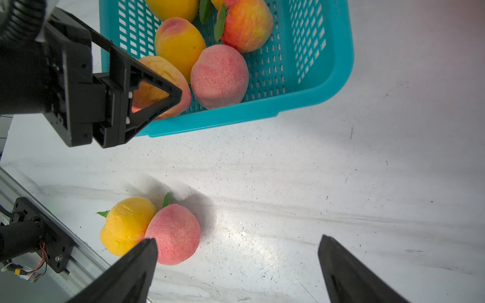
**Question:** Would it be wrong to say the gripper is to the left of the yellow peach seen at column 179, row 40 in the wrist camera image?
**Answer:** yes

**Question:** Would a small rightward step of the gripper, as seen by the wrist camera, shrink its side-to-side gap to the yellow peach seen at column 179, row 40?
**Answer:** no

